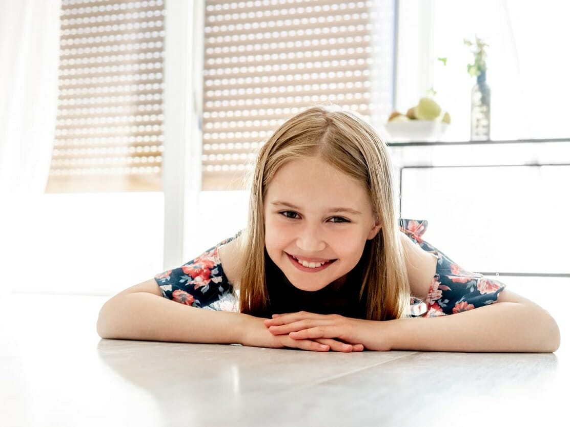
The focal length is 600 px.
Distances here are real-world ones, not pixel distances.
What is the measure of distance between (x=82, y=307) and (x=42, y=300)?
0.49m

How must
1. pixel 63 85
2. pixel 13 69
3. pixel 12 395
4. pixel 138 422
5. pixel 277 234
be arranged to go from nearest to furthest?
pixel 138 422 → pixel 12 395 → pixel 277 234 → pixel 13 69 → pixel 63 85

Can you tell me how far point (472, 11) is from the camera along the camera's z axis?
269 centimetres

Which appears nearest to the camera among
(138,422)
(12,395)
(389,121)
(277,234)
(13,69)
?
(138,422)

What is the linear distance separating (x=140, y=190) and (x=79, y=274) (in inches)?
20.6

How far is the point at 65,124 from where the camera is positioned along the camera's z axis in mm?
3255

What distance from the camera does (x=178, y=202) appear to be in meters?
2.92

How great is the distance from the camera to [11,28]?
271cm

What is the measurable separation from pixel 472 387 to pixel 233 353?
1.28ft

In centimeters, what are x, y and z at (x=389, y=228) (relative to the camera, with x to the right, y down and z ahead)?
(18, 3, 104)

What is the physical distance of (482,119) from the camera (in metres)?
2.30

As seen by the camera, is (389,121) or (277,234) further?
(389,121)

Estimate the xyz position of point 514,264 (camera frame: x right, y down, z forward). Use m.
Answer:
(0.93, 0.21, 2.43)

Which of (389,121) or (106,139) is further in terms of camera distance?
(106,139)

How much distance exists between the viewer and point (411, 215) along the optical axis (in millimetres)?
2410

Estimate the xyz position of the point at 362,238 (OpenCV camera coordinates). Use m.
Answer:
(0.13, 0.04, 1.00)

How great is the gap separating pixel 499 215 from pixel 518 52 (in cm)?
68

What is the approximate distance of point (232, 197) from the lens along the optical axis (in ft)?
9.86

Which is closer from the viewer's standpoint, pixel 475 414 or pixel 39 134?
pixel 475 414

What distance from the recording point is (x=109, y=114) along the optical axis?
10.3ft

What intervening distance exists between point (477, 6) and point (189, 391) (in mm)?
2492

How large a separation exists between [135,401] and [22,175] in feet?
7.71

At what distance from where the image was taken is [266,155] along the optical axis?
1.06 metres
